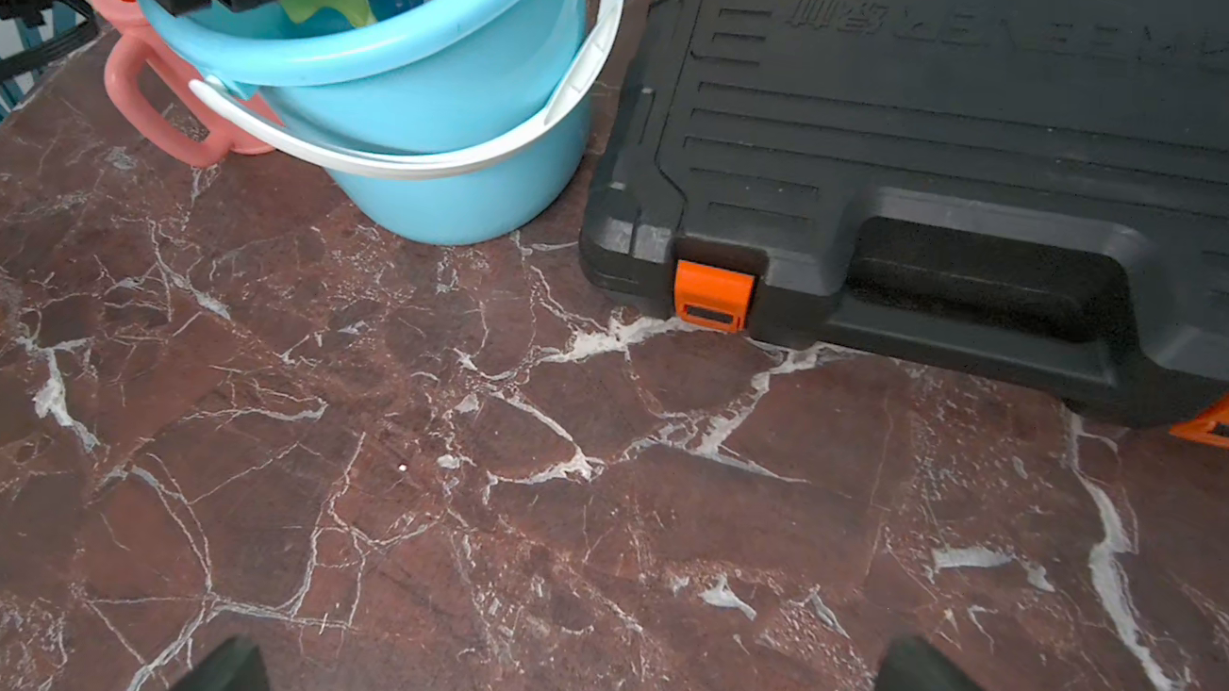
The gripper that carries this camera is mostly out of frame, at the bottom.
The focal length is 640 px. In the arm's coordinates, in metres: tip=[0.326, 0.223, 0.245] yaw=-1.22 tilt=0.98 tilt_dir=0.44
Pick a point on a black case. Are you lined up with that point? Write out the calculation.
Black case: pixel (1065, 140)
Spot straight below the gripper: (639, 684)
Offset right in the image ≈ 0.207 m
Offset up in the image ≈ 0.202 m
Image right, in the arm's axes = (cos(yaw), sin(yaw)) = (cos(-1.22), sin(-1.22)) = (0.344, -0.939)
Image up, in the arm's axes = (-sin(yaw), cos(yaw)) = (0.939, 0.344)
Move = offset right × image right + offset up × image up = 0.207 × (0.344, -0.939) + 0.202 × (0.939, 0.344) = (0.261, -0.125) m
Goal = tip + move = (0.326, 0.223) + (0.261, -0.125) = (0.587, 0.098) m
Length of the move = √(0.261² + (-0.125)²) = 0.289 m
Lined up (within 0.02 m)? 0.289 ≥ 0.02, so no
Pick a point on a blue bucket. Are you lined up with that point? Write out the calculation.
Blue bucket: pixel (436, 106)
Spot straight below the gripper: (639, 684)
Offset right in the image ≈ -0.072 m
Offset up in the image ≈ 0.205 m
Image right, in the arm's axes = (cos(yaw), sin(yaw)) = (cos(-1.22), sin(-1.22)) = (0.344, -0.939)
Image up, in the arm's axes = (-sin(yaw), cos(yaw)) = (0.939, 0.344)
Move = offset right × image right + offset up × image up = -0.072 × (0.344, -0.939) + 0.205 × (0.939, 0.344) = (0.168, 0.138) m
Goal = tip + move = (0.326, 0.223) + (0.168, 0.138) = (0.494, 0.361) m
Length of the move = √(0.168² + 0.138²) = 0.217 m
Lined up (within 0.02 m)? 0.217 ≥ 0.02, so no
